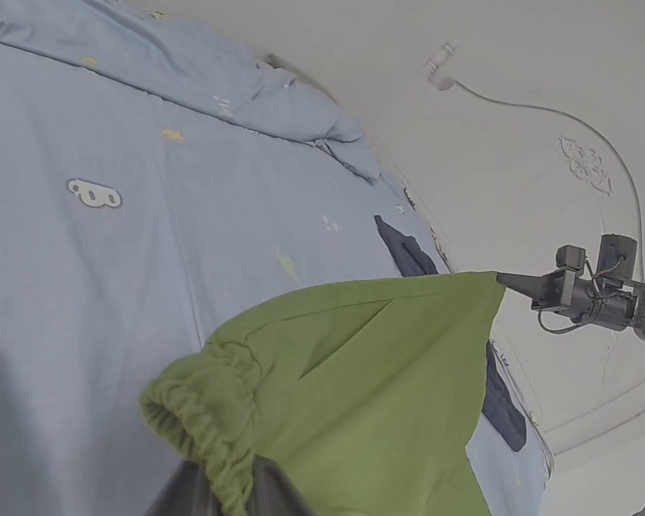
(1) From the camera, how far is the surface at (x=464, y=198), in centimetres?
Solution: ~114.7 centimetres
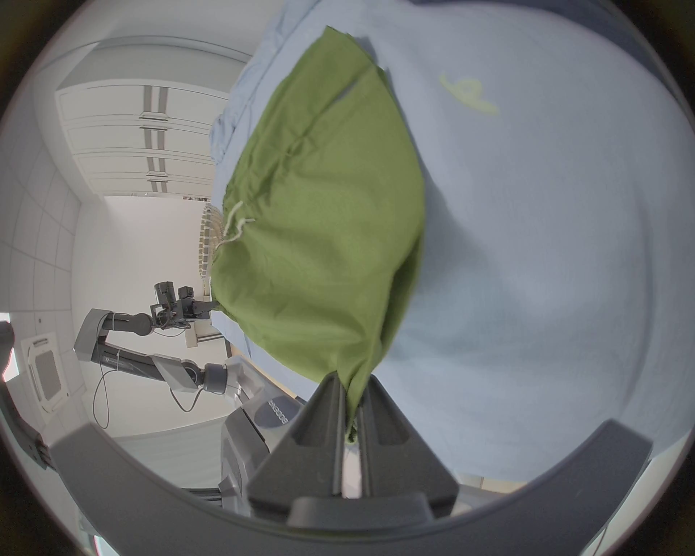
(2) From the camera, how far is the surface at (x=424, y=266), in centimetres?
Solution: ~10.2 centimetres
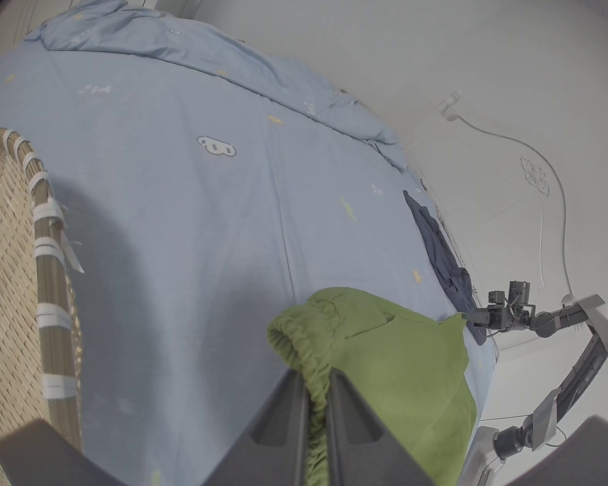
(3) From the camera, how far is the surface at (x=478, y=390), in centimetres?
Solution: ~35.2 centimetres
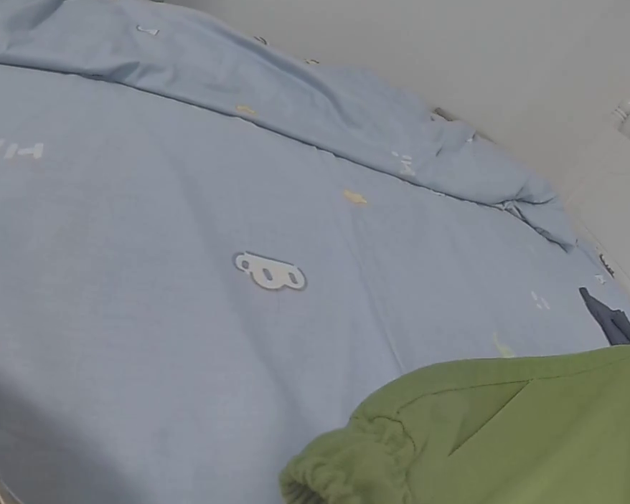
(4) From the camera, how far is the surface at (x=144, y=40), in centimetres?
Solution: ~44.9 centimetres
